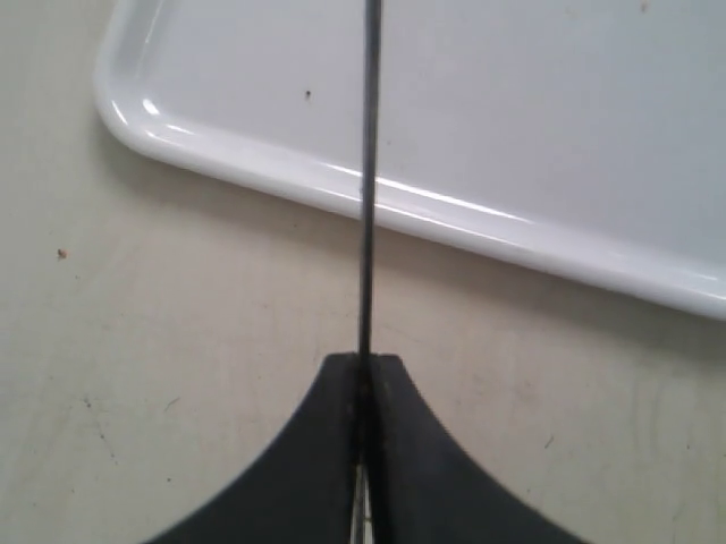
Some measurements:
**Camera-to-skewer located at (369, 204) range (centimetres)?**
About 19.4 centimeters.

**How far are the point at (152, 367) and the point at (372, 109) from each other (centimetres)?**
About 12.0 centimeters.

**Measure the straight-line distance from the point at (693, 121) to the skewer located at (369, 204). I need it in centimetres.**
About 11.7 centimeters.

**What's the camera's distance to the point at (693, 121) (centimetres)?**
About 19.6 centimeters.

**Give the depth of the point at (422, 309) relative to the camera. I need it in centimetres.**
About 19.4 centimeters.

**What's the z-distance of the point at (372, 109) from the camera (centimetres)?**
About 20.3 centimeters.

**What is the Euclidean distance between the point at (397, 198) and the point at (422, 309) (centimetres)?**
About 4.0 centimeters.

